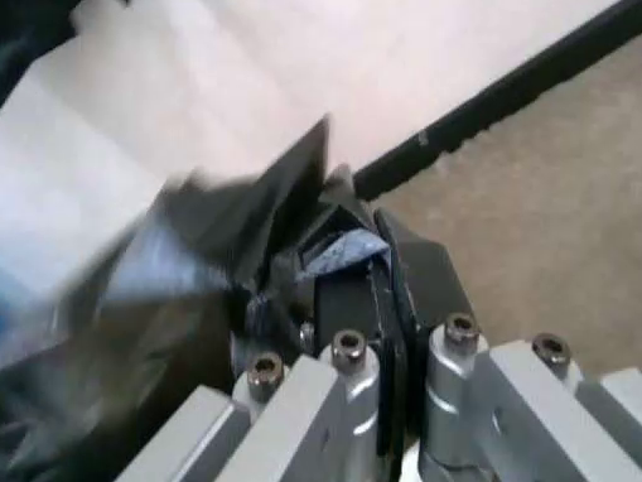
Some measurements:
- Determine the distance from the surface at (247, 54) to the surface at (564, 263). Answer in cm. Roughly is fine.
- ~40 centimetres
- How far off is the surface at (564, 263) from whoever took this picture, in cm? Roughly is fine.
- It's about 45 centimetres away.
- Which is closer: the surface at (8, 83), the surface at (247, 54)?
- Going with the surface at (8, 83).
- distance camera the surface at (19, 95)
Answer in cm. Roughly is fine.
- The camera is 47 centimetres from the surface at (19, 95).
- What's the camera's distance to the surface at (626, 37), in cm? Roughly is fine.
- It's roughly 49 centimetres from the lens.
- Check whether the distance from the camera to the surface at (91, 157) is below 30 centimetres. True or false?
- false
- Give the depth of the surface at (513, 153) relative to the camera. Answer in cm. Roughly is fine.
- Depth: 53 centimetres.
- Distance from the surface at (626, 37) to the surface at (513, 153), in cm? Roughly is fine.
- The distance is about 16 centimetres.
